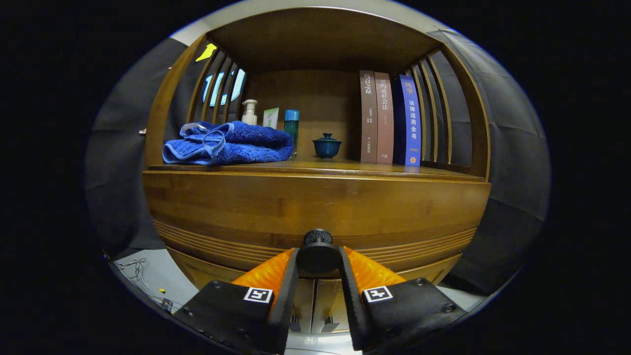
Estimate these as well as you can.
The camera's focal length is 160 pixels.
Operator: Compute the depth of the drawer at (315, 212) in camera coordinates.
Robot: 143 millimetres
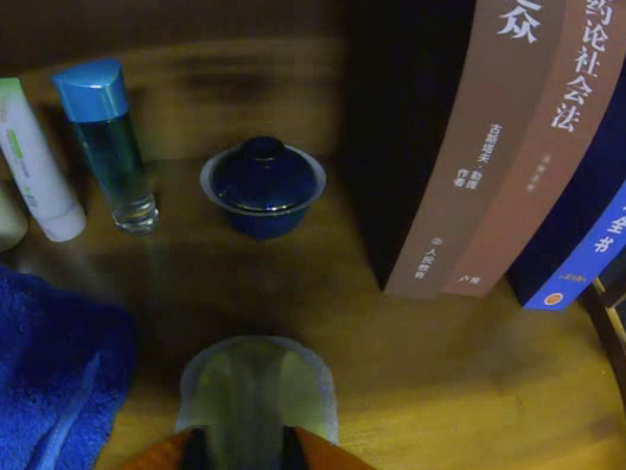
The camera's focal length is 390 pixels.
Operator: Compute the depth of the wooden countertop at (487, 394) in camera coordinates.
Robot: 190 millimetres
